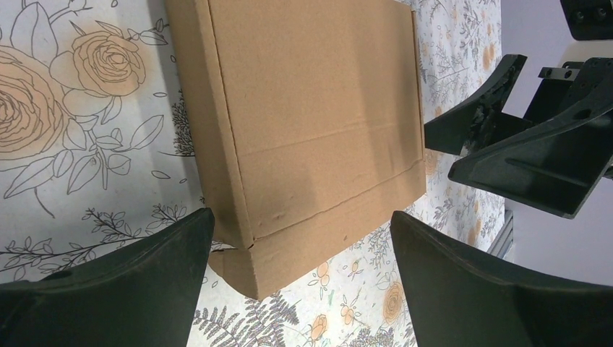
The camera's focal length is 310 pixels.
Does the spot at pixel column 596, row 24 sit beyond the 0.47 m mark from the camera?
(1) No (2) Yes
(1)

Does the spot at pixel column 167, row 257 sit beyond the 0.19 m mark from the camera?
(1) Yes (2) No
(2)

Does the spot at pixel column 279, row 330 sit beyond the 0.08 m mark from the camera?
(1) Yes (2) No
(1)

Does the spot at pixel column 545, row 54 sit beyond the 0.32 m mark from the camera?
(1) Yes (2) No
(1)

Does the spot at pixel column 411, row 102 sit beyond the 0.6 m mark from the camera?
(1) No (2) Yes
(1)

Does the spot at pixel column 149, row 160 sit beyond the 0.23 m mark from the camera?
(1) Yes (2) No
(2)

